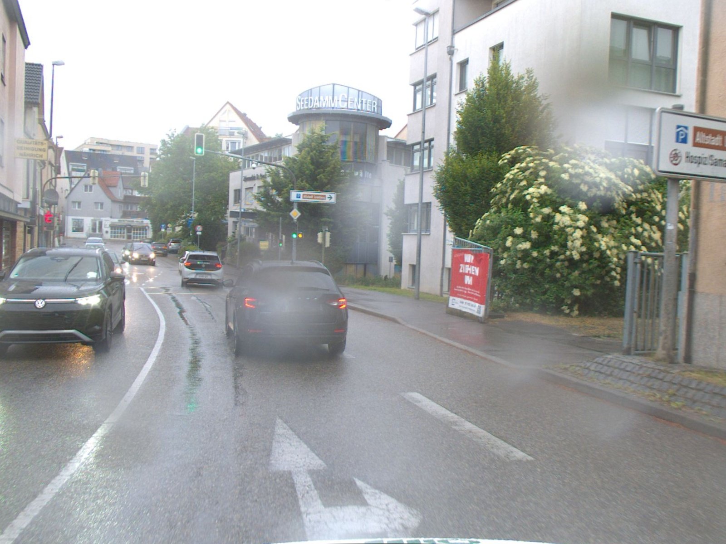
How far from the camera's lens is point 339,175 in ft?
186

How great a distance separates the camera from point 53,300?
464 inches

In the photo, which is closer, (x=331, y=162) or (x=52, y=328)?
(x=52, y=328)

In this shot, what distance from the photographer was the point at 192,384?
9.11 meters

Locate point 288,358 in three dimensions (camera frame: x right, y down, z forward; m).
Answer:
(-1.07, 1.19, 10.54)

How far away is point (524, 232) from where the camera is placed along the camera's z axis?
21404 mm

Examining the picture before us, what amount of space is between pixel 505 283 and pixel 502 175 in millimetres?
3879

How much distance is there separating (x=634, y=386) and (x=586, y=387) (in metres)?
0.64

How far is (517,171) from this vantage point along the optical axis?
2104 cm

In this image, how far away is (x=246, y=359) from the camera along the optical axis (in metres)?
10.7

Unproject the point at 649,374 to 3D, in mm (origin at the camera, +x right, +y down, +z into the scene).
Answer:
(3253, 1110, 8211)

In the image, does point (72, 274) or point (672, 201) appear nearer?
point (72, 274)

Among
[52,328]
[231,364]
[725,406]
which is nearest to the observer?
[725,406]

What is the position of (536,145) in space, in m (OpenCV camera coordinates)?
(5.51, -3.85, 23.13)

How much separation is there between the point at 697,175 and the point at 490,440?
4.51m

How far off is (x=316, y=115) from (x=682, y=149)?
53.9 metres

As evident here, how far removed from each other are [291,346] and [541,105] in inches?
630

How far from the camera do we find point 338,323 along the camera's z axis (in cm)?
1070

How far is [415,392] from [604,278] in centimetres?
1342

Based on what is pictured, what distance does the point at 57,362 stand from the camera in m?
11.8

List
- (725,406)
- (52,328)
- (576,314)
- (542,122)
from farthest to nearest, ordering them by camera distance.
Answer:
(542,122)
(576,314)
(52,328)
(725,406)

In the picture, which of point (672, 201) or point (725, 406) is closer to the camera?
point (725, 406)

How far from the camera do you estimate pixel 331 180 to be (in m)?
54.6
